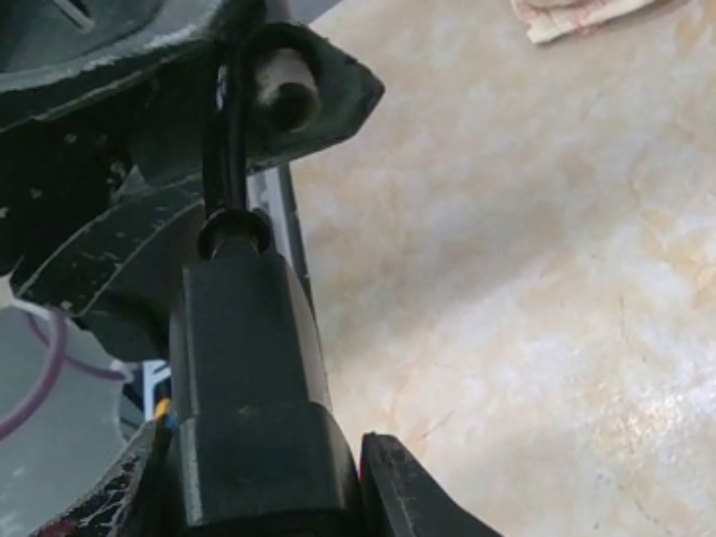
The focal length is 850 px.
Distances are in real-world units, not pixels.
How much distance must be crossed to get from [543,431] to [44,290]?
254mm

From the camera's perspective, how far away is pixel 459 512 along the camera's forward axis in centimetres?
10.3

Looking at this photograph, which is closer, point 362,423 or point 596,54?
point 362,423

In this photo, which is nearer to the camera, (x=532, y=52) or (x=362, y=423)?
(x=362, y=423)

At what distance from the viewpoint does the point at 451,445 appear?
0.42 metres

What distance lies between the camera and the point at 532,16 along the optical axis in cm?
52.1

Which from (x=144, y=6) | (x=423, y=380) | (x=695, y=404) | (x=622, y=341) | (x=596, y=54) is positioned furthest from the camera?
(x=596, y=54)

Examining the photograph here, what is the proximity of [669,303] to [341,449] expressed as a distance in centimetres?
32.2

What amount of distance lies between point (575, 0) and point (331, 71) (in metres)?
0.37

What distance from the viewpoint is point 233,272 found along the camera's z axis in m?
0.13

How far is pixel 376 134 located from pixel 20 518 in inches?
14.01

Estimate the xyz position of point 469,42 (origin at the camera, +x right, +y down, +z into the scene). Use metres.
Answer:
(0.070, -0.143, 0.557)

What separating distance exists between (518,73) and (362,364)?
19.7 cm

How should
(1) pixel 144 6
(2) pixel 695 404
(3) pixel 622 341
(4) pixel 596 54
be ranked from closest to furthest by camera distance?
(1) pixel 144 6 → (2) pixel 695 404 → (3) pixel 622 341 → (4) pixel 596 54

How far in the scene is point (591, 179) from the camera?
45.4 centimetres

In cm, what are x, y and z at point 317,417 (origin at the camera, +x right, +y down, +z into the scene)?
(-0.5, 1.9, 10.8)

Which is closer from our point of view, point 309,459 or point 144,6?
point 309,459

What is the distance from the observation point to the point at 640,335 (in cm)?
39.7

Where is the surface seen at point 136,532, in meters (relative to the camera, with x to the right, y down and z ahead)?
(-0.026, 0.031, 0.095)

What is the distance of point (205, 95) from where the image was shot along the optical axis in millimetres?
175

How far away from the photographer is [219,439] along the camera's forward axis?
10.5 cm

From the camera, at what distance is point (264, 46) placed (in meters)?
0.16

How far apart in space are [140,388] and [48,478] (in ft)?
0.31
